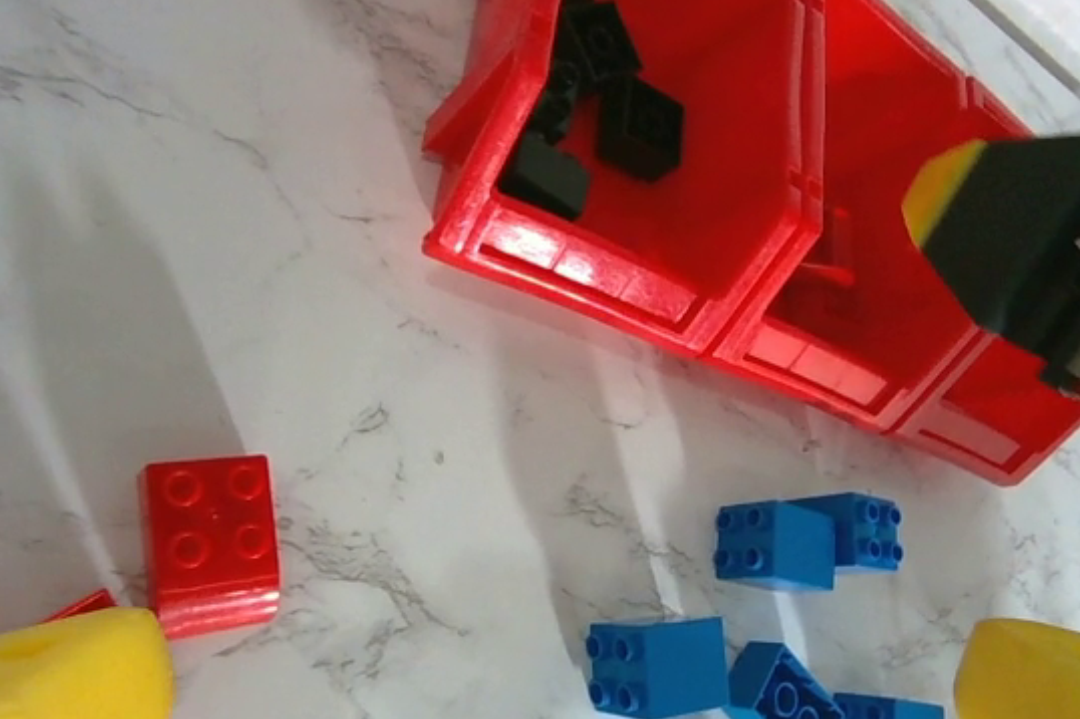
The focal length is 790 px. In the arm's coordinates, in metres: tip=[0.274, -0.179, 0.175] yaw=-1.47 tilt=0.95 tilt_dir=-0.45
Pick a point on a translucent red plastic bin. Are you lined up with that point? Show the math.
Translucent red plastic bin: pixel (769, 264)
Spot straight below the gripper: (240, 629)
Error right in the picture ≈ 0.163 m
Error up in the picture ≈ 0.132 m
Picture right, in the arm's axes = (cos(yaw), sin(yaw)) = (cos(-1.47), sin(-1.47)) = (0.101, -0.995)
Picture up, in the arm's axes = (-sin(yaw), cos(yaw)) = (0.995, 0.101)
Move = error right × picture right + error up × picture up = 0.163 × (0.101, -0.995) + 0.132 × (0.995, 0.101) = (0.148, -0.149) m
Target = tip + move = (0.274, -0.179) + (0.148, -0.149) = (0.422, -0.328) m
Length of the move = √(0.148² + (-0.149)²) = 0.210 m
Lined up (within 0.02 m)? 0.210 ≥ 0.02, so no
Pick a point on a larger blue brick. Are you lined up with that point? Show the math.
Larger blue brick: pixel (653, 669)
Spot straight below the gripper: (240, 629)
Error right in the picture ≈ 0.132 m
Error up in the picture ≈ -0.013 m
Picture right, in the arm's axes = (cos(yaw), sin(yaw)) = (cos(-1.47), sin(-1.47)) = (0.101, -0.995)
Picture up, in the arm's axes = (-sin(yaw), cos(yaw)) = (0.995, 0.101)
Move = error right × picture right + error up × picture up = 0.132 × (0.101, -0.995) + (-0.013) × (0.995, 0.101) = (0.000, -0.133) m
Target = tip + move = (0.274, -0.179) + (0.000, -0.133) = (0.274, -0.312) m
Length of the move = √(0.000² + (-0.133)²) = 0.133 m
Lined up (within 0.02 m)? 0.133 ≥ 0.02, so no
